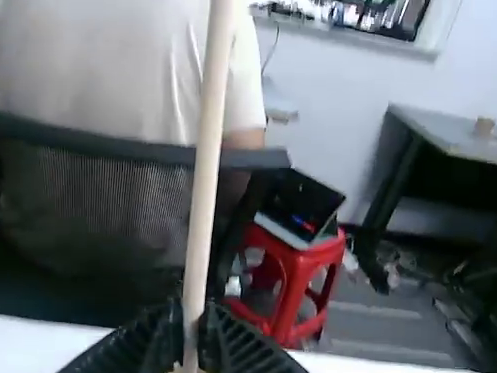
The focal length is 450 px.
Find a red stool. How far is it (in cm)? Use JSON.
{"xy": [293, 267], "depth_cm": 131.0}
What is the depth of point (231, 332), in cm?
11.4
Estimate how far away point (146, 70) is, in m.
0.59
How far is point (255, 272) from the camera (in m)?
1.61
